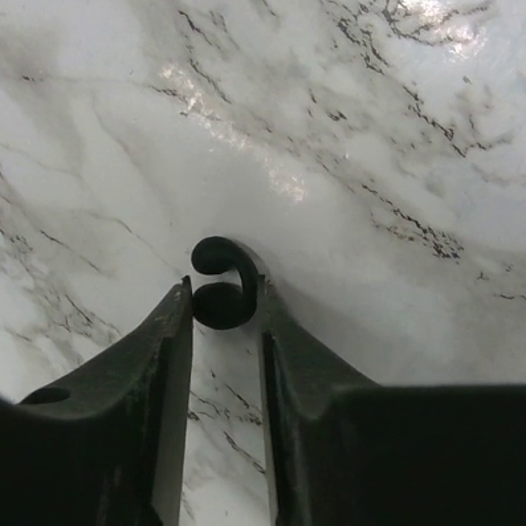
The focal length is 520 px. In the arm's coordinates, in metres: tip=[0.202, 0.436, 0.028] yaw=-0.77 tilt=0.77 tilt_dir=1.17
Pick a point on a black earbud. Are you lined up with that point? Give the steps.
Black earbud: pixel (215, 302)
Where the gripper would land if lowered vertically: (238, 288)
Offset right in the image ≈ -0.008 m
Offset up in the image ≈ -0.005 m
Image right, in the arm's axes = (cos(yaw), sin(yaw)) = (cos(-0.77), sin(-0.77)) = (0.718, -0.696)
Image up, in the arm's axes = (-sin(yaw), cos(yaw)) = (0.696, 0.718)
Move = offset right × image right + offset up × image up = -0.008 × (0.718, -0.696) + (-0.005) × (0.696, 0.718) = (-0.009, 0.002) m
New position = tip + move = (0.202, 0.436) + (-0.009, 0.002) = (0.193, 0.438) m
Distance to move = √((-0.009)² + 0.002²) = 0.009 m
Lined up (within 0.02 m)? 0.009 < 0.02, so yes
